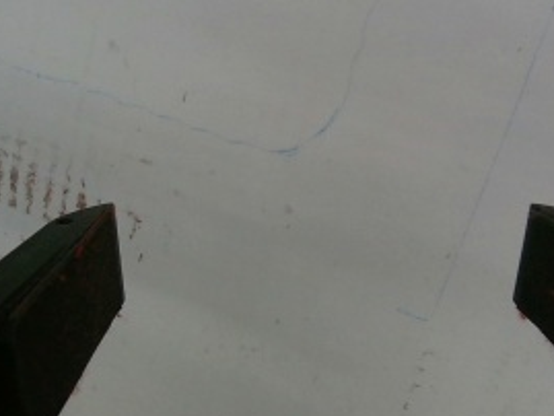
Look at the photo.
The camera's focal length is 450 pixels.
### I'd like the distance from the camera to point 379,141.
~6.8 inches

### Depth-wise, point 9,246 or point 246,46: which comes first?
Point 246,46

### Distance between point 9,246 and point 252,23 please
~6.4 inches

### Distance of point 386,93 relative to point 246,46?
~2.3 inches

